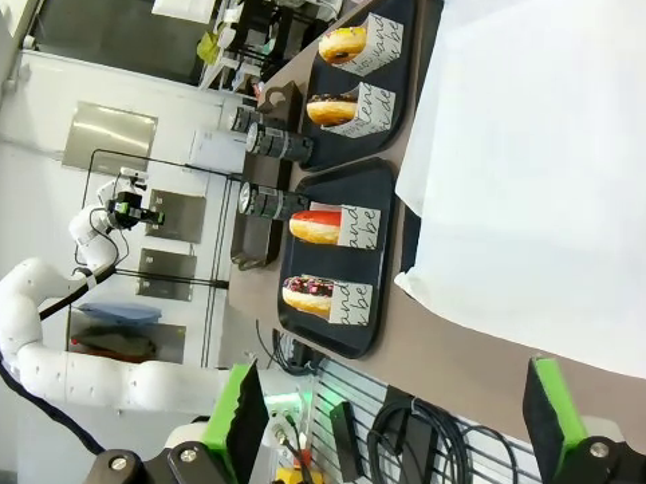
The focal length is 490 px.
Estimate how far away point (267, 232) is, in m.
0.988
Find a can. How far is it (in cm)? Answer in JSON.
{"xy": [267, 141], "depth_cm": 78.6}
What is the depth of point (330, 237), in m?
0.613
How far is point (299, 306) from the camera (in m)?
0.630
